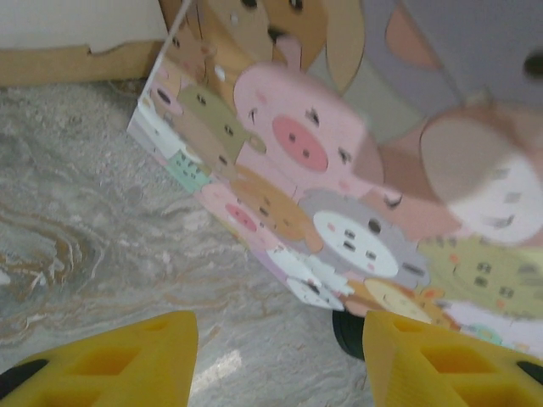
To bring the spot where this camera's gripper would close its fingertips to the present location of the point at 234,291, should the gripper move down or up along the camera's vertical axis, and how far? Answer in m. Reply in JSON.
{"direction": "down", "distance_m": 0.037}

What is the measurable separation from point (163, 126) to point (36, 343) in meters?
0.15

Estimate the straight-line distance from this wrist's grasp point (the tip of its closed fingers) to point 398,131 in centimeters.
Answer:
6.6

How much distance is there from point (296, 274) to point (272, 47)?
185mm

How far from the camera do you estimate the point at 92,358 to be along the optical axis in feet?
0.22

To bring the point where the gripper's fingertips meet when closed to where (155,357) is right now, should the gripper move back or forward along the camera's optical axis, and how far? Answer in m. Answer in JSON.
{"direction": "back", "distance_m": 0.027}

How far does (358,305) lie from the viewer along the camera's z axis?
8.88 inches

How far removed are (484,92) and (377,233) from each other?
7.8 cm

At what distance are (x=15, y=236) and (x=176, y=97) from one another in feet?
0.45

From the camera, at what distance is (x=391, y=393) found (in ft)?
0.24

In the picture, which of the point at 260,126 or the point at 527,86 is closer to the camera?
the point at 527,86

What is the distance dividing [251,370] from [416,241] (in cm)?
20.5

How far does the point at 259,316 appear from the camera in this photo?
28.4cm

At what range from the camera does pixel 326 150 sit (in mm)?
121

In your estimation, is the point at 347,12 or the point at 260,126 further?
the point at 260,126

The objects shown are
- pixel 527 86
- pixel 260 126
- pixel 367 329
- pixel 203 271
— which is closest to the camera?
pixel 527 86

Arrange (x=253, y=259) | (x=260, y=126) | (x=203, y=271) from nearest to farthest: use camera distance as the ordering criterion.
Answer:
(x=260, y=126) < (x=203, y=271) < (x=253, y=259)

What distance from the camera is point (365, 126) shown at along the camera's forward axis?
3.99 inches

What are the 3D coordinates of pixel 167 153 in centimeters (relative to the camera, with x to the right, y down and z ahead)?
(-7.4, -3.4, 22.7)

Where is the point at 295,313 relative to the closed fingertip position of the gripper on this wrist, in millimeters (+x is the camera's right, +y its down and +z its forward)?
(17, 65, 211)

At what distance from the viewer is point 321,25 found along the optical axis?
0.277 feet

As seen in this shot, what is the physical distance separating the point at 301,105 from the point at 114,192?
17.5cm

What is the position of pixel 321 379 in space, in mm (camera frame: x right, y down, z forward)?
(44, 165, 311)

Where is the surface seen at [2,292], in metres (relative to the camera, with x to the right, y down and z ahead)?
(-0.162, 0.053, 0.195)

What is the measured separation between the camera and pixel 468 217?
4.12 inches

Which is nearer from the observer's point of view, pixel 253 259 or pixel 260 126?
pixel 260 126

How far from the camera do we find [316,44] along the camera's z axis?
0.09 m
